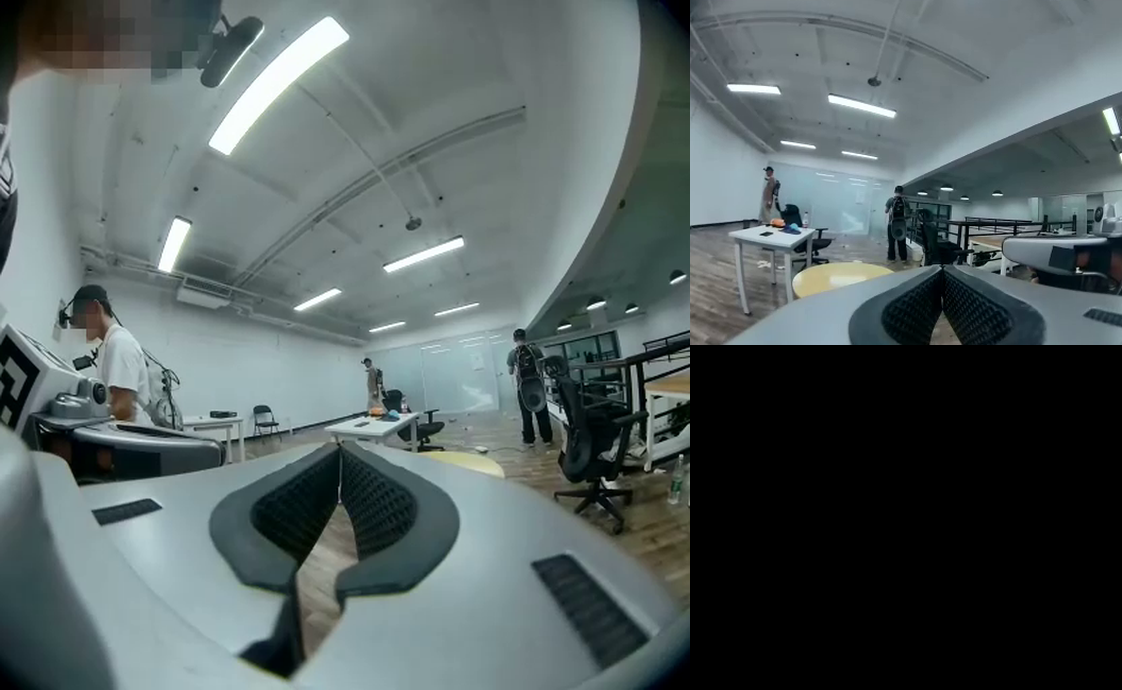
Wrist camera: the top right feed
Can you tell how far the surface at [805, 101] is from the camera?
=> 159.9 in.
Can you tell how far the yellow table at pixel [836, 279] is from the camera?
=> 30.8 in.
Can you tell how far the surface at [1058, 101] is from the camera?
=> 44.8 in.
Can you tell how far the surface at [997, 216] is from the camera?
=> 232.6 in.
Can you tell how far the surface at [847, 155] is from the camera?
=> 254.2 in.
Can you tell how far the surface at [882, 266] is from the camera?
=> 111.2 in.
